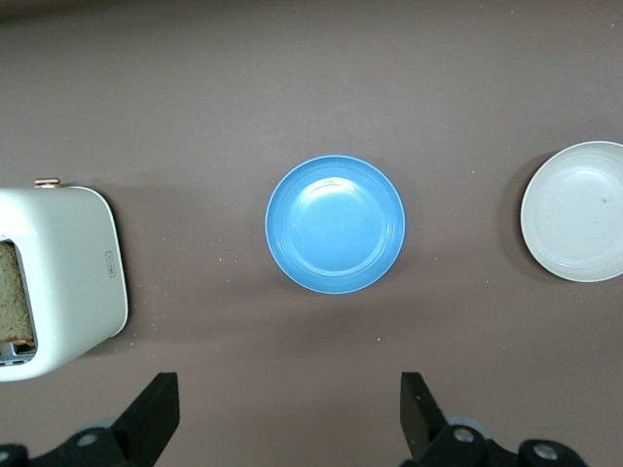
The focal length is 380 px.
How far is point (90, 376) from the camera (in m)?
0.60
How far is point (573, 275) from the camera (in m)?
0.54
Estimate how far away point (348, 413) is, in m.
0.59
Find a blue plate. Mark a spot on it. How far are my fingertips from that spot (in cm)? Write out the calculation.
Where the fingertips would meet: pixel (291, 380), depth ~ 16.4 cm
Blue plate: pixel (334, 213), depth ~ 55.1 cm
Ahead = object depth - fingertip depth = 55.1 - 16.4 = 38.7 cm
Right of the fingertips ~ 3.9 cm
Down from the fingertips ~ -9.7 cm
Distance = sqrt(ahead**2 + right**2 + down**2) = sqrt(38.7**2 + 3.9**2 + (-9.7)**2) = 40.1 cm
